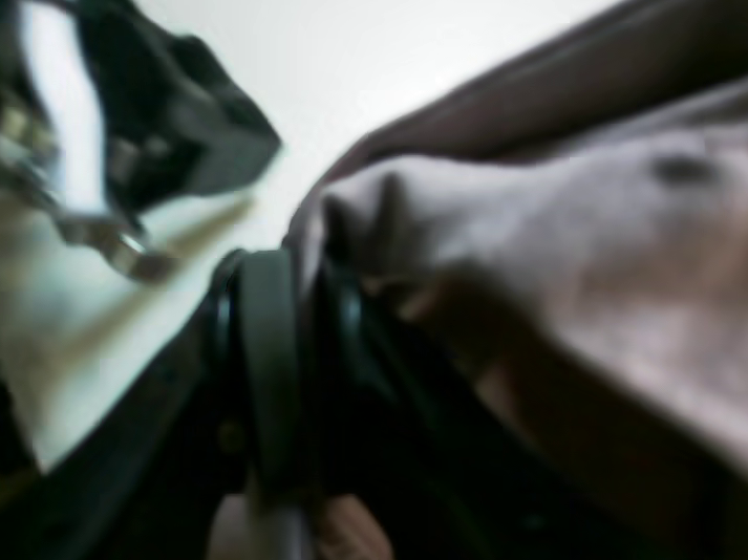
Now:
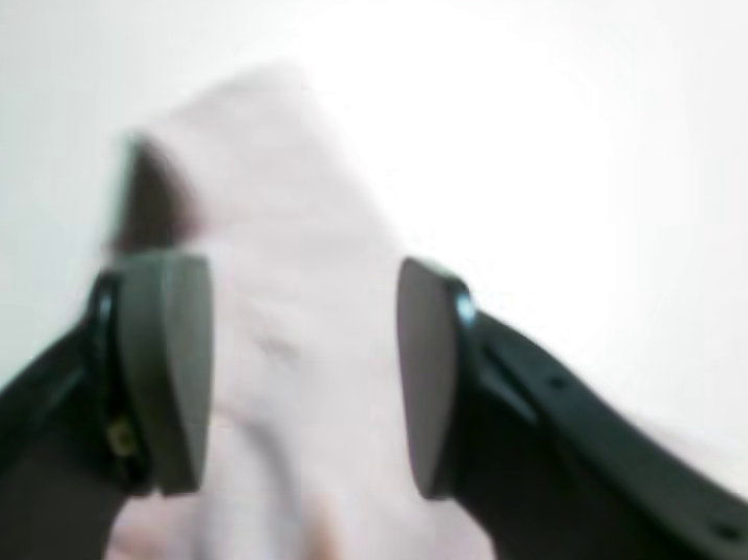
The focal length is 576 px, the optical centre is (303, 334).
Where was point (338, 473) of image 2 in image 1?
hidden
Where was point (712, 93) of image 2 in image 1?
out of view
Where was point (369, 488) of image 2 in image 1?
hidden
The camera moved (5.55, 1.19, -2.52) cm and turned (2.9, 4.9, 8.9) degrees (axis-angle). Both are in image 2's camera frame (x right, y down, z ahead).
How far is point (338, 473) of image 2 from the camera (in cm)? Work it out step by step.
Match in image 1: hidden, so can't triangulate
Depth by eye: about 22.8 cm
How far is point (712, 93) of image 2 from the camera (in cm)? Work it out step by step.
Match in image 1: out of view, so can't triangulate
Depth by eye: about 30.3 cm
